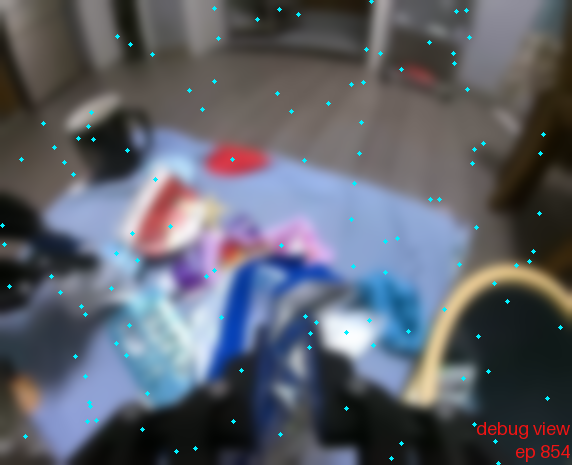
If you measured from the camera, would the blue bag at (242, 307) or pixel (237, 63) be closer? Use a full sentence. For the blue bag at (242, 307) versus pixel (237, 63), closer to the camera is the blue bag at (242, 307).
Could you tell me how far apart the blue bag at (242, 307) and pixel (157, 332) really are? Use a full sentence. The straight-line distance between the blue bag at (242, 307) and pixel (157, 332) is 13.0 centimetres.
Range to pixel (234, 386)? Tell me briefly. Pixel (234, 386) lies at roughly 7.5 centimetres from the camera.
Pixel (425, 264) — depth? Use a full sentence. The estimated depth of pixel (425, 264) from the camera is 25.5 centimetres.
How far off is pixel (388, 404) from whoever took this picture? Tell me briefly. Pixel (388, 404) appears at a camera distance of 6.4 centimetres.
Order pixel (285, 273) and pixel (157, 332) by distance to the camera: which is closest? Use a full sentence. Comparing how far pixel (285, 273) and pixel (157, 332) are from the camera, the nearer is pixel (285, 273).
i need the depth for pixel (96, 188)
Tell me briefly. From the lens, pixel (96, 188) is about 35.0 centimetres away.
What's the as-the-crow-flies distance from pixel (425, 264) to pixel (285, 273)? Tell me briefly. From pixel (425, 264) to pixel (285, 273) it is 18.1 centimetres.
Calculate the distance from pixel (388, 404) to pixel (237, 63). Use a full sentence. A string stretched from pixel (388, 404) to pixel (237, 63) would measure 164.6 centimetres.
